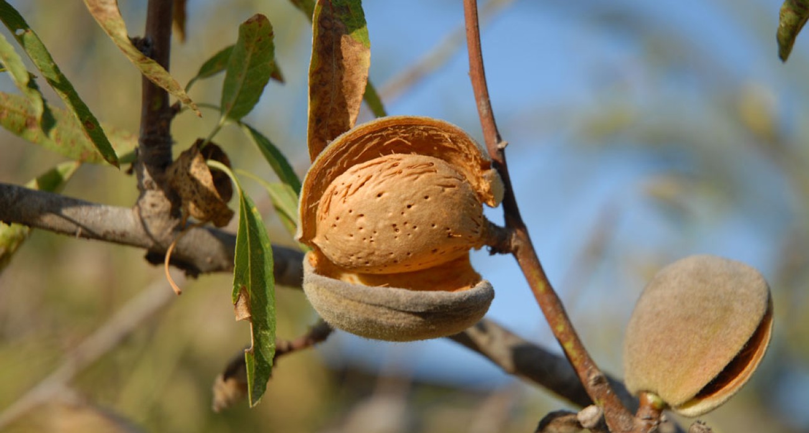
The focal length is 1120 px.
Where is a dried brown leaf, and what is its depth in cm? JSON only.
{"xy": [202, 183], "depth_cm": 22.8}
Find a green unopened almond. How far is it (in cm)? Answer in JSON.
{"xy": [698, 333], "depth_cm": 22.8}
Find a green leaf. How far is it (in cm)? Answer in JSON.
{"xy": [254, 290], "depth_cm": 21.0}
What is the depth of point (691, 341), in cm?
22.8
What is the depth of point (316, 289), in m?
0.203
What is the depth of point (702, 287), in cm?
23.1
